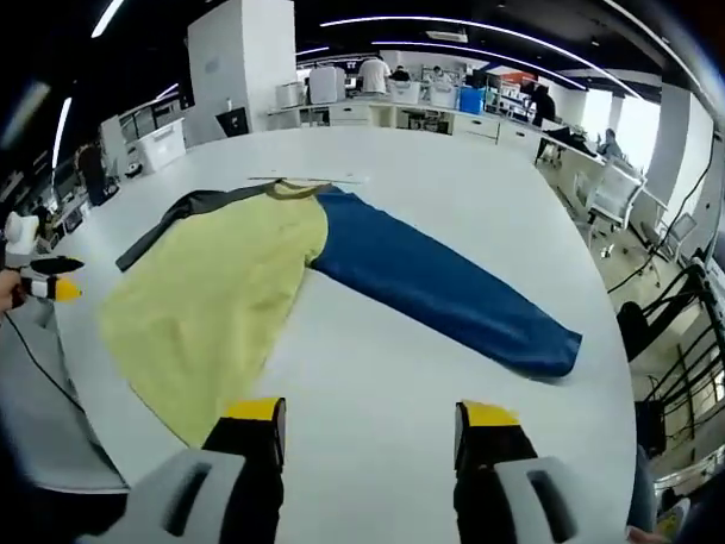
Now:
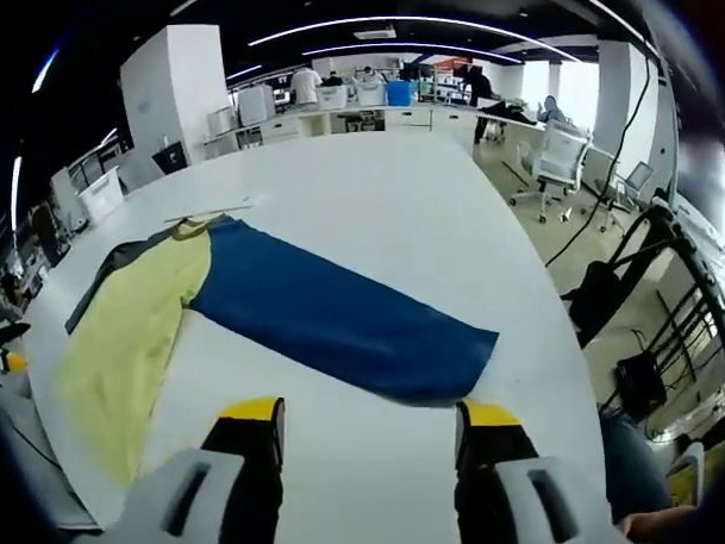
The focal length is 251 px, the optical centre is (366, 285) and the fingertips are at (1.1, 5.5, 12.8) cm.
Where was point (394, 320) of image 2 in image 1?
[512, 311]
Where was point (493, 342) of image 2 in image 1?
[579, 341]
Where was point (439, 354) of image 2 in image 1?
[545, 342]
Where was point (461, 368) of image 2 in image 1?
[560, 356]
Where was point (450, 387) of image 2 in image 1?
[552, 369]
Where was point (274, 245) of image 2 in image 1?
[394, 224]
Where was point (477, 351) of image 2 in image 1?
[569, 346]
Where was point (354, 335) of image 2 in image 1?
[483, 316]
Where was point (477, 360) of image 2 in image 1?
[570, 352]
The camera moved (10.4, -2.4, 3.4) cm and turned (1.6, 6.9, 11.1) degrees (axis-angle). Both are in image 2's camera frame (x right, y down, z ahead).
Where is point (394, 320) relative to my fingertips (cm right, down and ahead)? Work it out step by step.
In image 1: (512, 311)
Lens distortion: too large to triangulate
Depth ≈ 21.4 cm
Right of the camera = (x − centre x) × depth ÷ focal length = (394 − 366) × 21.4 ÷ 251 = 2.4 cm
Down from the camera = (y − centre y) × depth ÷ focal length = (320 − 285) × 21.4 ÷ 251 = 3.0 cm
Offset = (right, down, depth) − fingertips = (2.4, 3.0, 21.4) − (1.1, 5.5, 12.8) = (1.3, -2.5, 8.6) cm
Would closing now pinch that exact spot? no
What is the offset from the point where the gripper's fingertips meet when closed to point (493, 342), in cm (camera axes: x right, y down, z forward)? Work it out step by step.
In image 1: (579, 341)
Lens distortion: too large to triangulate
Depth ≈ 18.3 cm
Right of the camera ≈ 10.4 cm
Down from the camera ≈ 4.7 cm
Offset = (right, down, depth) − fingertips = (10.4, 4.7, 18.3) − (1.1, 5.5, 12.8) = (9.3, -0.8, 5.5) cm
Would closing now pinch that exact spot? no
